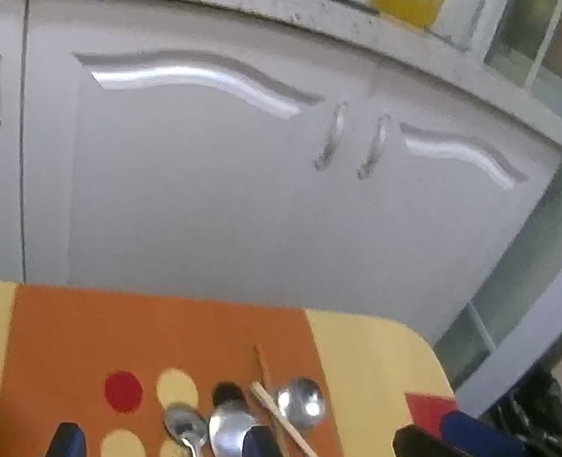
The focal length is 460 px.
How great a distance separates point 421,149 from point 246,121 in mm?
279

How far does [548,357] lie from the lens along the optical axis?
0.82 metres

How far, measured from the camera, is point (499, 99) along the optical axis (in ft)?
2.08

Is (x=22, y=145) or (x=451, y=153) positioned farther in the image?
(x=451, y=153)

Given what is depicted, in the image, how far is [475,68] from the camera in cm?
59.6

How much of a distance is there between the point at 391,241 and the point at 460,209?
145 mm

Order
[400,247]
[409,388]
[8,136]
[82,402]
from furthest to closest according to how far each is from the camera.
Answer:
[400,247], [8,136], [409,388], [82,402]

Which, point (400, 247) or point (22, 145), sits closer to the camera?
point (22, 145)

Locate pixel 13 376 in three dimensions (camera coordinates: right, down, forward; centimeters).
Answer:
(-18.7, 10.1, 27.0)

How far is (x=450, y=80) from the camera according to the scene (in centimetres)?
60.0

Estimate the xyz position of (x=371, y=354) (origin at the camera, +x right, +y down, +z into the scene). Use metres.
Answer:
(0.090, 0.115, 0.424)

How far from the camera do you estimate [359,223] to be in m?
0.76

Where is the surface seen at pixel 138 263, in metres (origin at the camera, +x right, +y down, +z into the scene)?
(-0.227, 0.053, 0.704)

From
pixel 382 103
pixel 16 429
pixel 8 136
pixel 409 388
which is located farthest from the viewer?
pixel 382 103

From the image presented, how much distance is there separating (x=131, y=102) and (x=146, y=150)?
0.242ft

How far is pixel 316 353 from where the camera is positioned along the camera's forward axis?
398 mm

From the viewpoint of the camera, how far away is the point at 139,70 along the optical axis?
52.5 cm

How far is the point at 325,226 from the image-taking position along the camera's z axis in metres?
0.74

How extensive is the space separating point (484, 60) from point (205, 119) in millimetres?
838

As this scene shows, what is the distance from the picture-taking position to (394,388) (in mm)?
400

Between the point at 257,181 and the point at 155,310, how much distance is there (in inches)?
13.08

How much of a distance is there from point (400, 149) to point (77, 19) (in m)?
0.48

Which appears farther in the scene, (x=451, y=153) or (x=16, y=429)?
(x=451, y=153)
